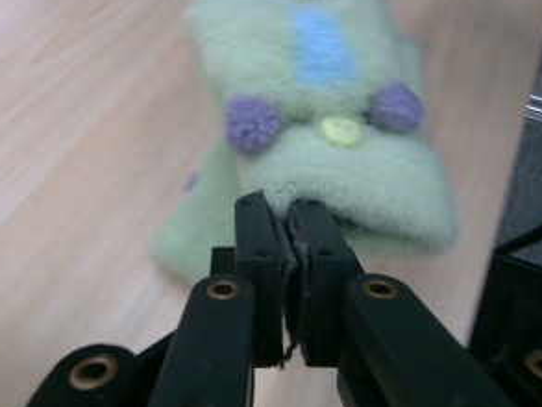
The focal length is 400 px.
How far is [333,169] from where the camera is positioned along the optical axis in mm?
97

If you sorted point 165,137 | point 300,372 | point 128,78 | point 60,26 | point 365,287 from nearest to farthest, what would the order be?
1. point 365,287
2. point 300,372
3. point 165,137
4. point 128,78
5. point 60,26

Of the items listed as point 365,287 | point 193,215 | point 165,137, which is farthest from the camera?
point 165,137

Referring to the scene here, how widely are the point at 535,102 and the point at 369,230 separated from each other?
113.0cm

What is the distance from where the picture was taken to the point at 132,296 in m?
0.156

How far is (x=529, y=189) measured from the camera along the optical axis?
0.915 m

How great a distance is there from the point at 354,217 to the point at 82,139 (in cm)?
15.4

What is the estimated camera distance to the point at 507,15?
0.791 feet

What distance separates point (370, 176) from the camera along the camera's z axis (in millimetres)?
114

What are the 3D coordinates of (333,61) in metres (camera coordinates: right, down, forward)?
(0.019, -0.043, 0.123)

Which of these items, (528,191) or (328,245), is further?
(528,191)

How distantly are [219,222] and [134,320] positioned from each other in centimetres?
5.1

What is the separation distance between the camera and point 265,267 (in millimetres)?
76

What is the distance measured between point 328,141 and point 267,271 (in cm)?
4.8

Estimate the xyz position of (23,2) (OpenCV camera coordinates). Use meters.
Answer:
(-0.164, -0.133, 0.251)

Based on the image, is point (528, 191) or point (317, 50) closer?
point (317, 50)

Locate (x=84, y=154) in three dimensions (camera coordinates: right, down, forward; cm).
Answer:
(-9.1, -2.4, 19.0)

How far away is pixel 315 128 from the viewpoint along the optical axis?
11.9cm

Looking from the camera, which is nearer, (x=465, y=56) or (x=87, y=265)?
(x=87, y=265)

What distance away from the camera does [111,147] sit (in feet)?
0.631

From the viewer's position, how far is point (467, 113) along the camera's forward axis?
0.205 metres

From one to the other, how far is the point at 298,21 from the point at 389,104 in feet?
0.127

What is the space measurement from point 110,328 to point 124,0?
0.209 meters
